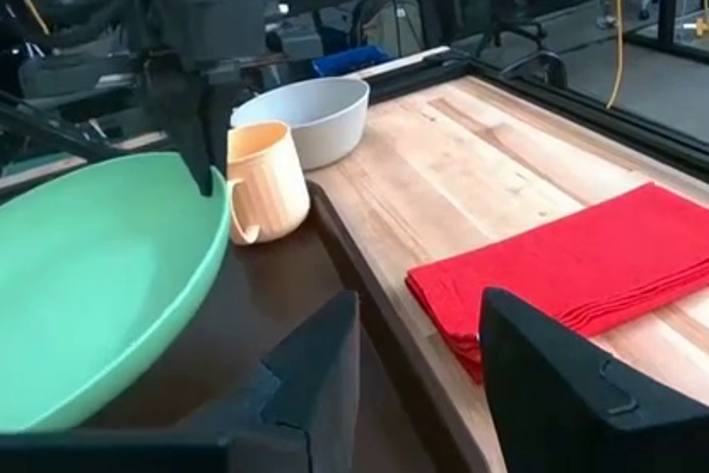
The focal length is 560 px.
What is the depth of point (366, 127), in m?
0.717
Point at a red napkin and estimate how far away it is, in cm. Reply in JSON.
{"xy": [639, 250], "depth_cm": 38.5}
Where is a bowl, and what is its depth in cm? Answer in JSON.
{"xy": [325, 137], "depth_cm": 60.6}
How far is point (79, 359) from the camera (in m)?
0.305
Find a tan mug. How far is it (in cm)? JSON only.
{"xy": [269, 188], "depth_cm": 47.8}
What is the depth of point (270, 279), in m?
0.460
